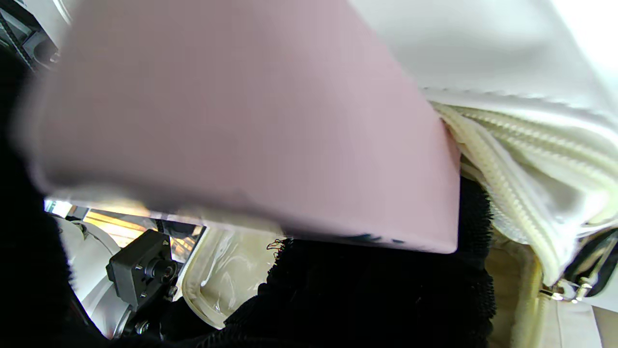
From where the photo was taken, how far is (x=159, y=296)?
20.6 cm

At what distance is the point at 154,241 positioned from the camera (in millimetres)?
191

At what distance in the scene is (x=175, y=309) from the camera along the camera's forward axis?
21.5 centimetres

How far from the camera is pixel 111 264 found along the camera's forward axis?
0.17 meters

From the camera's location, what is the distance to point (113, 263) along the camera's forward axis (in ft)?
0.57
